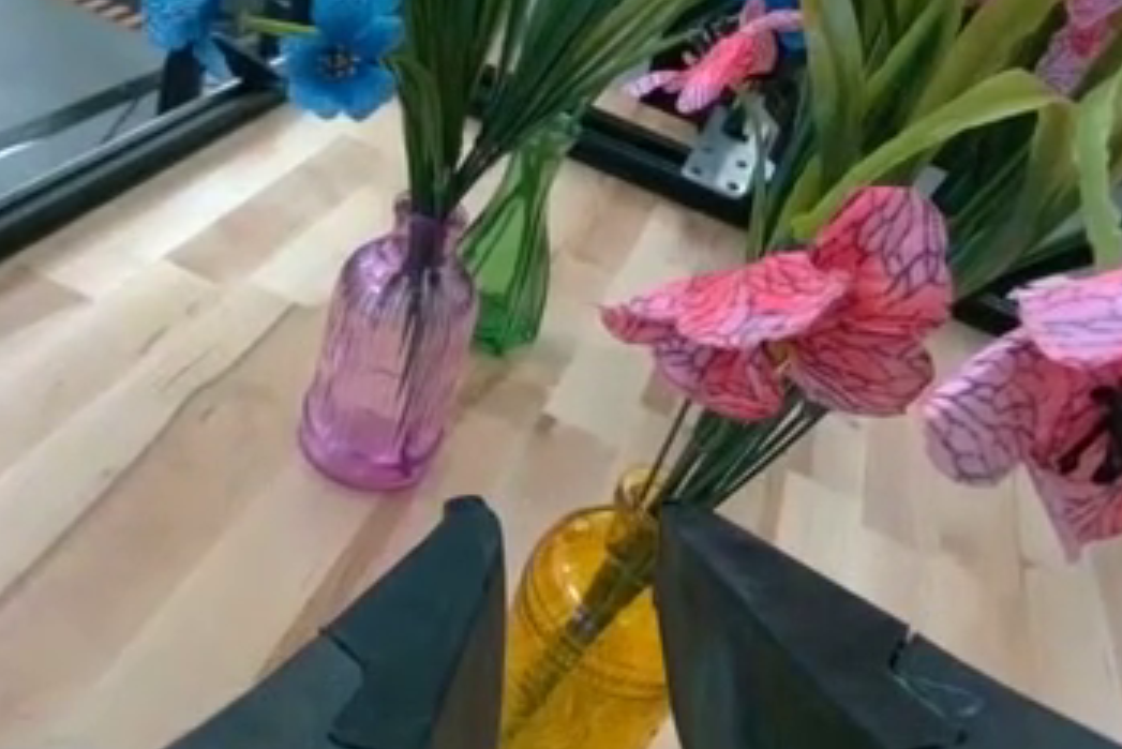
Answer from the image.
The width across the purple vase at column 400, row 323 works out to 6cm.
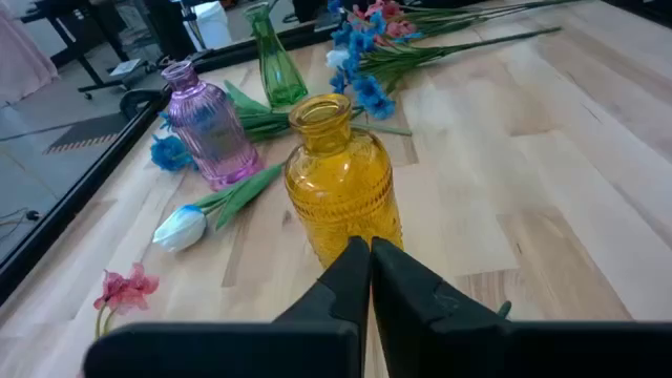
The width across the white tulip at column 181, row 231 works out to 3cm.
